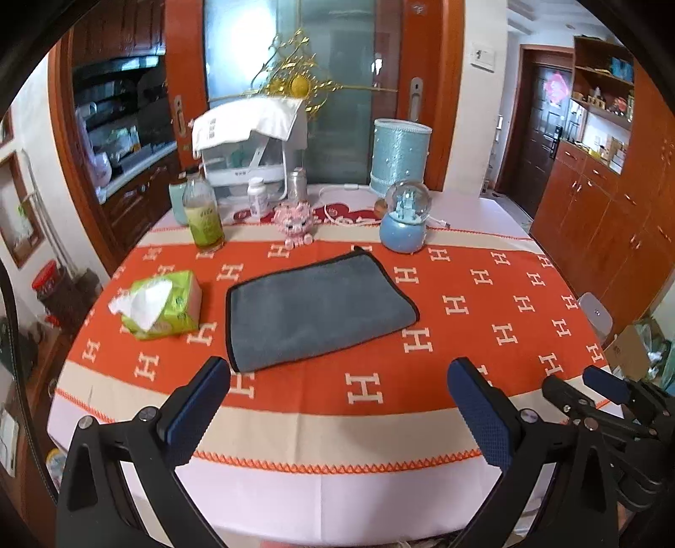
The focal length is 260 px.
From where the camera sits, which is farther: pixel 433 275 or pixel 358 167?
pixel 358 167

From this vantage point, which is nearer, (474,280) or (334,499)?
(334,499)

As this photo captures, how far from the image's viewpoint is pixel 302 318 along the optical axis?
39.0 cm

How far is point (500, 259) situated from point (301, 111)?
0.67m

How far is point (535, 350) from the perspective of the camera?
35.5cm

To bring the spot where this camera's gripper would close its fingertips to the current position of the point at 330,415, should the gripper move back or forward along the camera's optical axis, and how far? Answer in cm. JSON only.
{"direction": "forward", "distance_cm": 17.1}

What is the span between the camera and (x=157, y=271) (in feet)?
1.61

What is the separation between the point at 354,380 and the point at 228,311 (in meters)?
0.23

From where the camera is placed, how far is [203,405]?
0.273 ft

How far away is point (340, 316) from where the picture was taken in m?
0.40

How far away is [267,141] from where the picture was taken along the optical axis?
581mm

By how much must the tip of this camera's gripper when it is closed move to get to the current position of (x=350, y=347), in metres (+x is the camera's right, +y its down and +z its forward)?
(0.022, 0.057, 0.245)

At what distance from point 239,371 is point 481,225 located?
2.310ft

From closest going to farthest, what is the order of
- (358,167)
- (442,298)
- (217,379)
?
(217,379) < (442,298) < (358,167)

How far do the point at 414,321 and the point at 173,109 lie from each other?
98.1 centimetres

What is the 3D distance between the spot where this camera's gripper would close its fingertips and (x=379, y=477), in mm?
228

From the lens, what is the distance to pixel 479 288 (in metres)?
0.47

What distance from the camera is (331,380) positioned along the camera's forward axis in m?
0.34

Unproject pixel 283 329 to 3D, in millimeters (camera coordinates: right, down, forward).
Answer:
(-76, 65, 371)

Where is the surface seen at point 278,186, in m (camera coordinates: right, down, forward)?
(-0.162, -0.277, 0.682)

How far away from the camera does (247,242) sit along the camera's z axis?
1.848ft

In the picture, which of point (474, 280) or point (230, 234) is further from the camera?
point (230, 234)

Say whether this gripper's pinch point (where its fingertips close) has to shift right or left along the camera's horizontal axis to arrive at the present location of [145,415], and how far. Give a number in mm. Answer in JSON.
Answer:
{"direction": "left", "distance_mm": 66}

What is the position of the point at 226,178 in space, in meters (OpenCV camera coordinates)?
(-0.304, -0.297, 0.635)

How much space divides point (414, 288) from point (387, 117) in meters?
0.58

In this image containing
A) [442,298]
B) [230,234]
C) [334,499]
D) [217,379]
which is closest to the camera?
[217,379]

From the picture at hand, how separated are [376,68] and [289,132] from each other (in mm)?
363
